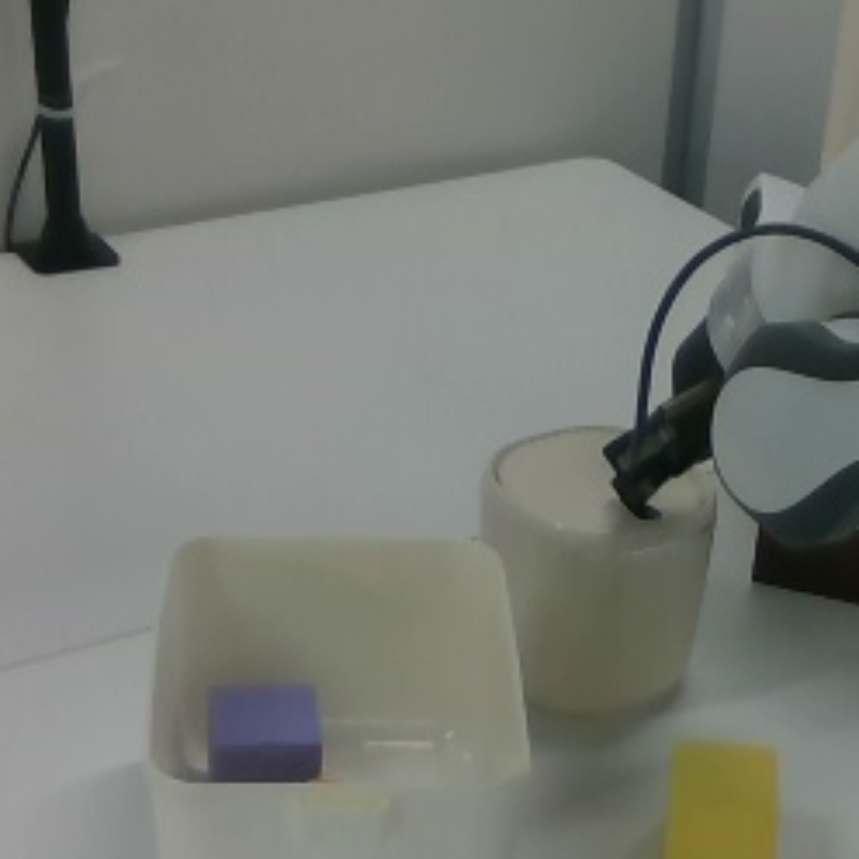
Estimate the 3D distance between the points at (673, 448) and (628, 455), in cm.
2.5
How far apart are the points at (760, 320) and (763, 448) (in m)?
0.140
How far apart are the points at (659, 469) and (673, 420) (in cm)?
7.6
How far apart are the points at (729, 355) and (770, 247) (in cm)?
6.1
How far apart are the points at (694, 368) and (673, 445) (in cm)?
5.0
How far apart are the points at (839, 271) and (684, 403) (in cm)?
15.7
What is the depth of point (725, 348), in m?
1.069
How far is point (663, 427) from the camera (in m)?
1.142
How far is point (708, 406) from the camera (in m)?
1.110
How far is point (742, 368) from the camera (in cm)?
93.6
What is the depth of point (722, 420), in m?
0.943
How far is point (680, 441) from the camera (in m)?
1.137
